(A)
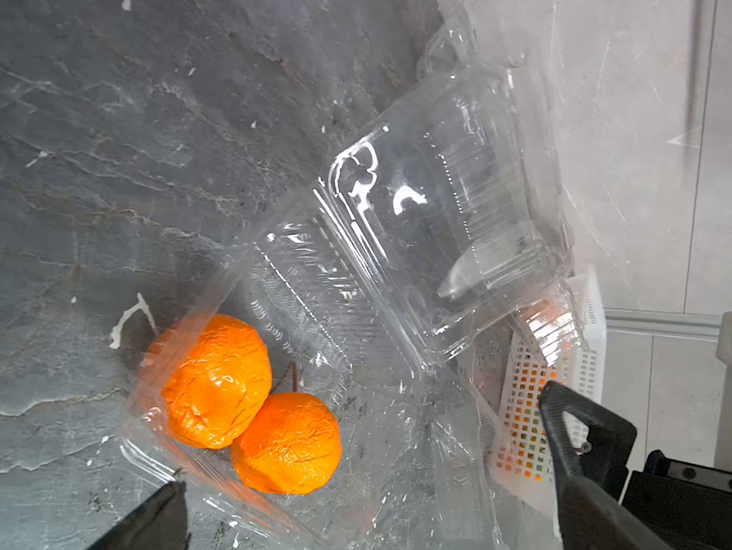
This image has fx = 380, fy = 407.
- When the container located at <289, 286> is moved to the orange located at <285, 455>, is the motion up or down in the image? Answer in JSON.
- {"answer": "down"}
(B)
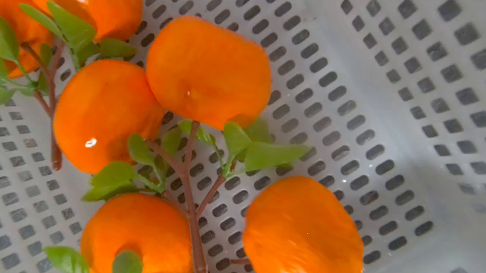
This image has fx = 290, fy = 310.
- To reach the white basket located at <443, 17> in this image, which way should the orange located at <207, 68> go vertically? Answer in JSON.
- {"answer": "up"}
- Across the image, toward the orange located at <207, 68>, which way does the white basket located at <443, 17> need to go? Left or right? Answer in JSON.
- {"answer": "left"}
